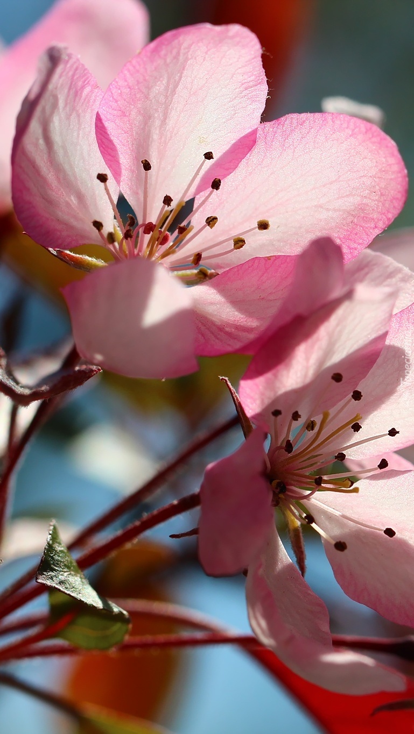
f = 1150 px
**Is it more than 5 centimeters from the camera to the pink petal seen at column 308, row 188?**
yes

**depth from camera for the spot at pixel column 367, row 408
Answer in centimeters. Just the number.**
11.9

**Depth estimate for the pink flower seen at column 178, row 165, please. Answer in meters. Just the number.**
0.122

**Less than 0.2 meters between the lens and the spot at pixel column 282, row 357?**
yes

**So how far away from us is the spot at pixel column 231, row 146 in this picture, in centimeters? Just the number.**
11.6

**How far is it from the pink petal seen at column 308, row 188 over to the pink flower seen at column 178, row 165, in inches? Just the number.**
0.6

